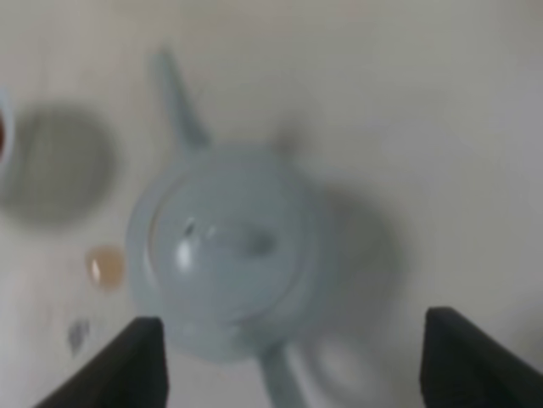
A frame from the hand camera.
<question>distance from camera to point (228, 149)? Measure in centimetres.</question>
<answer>About 23.2 cm.</answer>
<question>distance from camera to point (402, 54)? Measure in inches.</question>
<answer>About 9.5 in.</answer>
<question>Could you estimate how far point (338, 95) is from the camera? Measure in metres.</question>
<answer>About 0.237 m.</answer>
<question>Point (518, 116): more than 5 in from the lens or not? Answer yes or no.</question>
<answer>Yes.</answer>
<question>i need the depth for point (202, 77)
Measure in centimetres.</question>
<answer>About 23.8 cm.</answer>
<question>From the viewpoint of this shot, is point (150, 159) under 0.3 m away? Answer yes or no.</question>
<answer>Yes.</answer>
